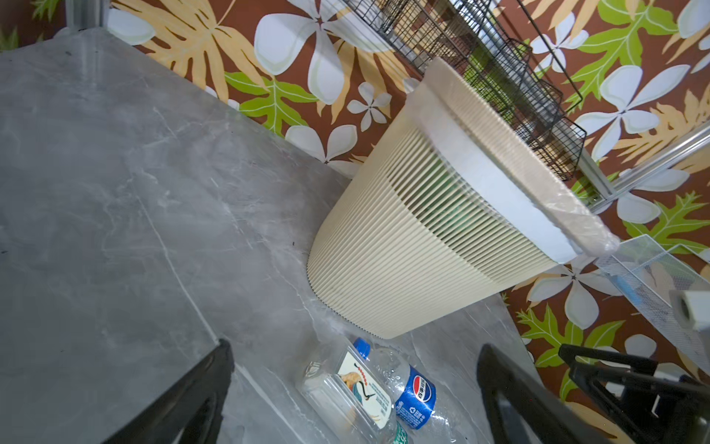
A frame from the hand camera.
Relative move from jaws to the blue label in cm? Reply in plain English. 7.7 centimetres right, 23.1 centimetres down and 11.3 centimetres forward in the hand's frame.
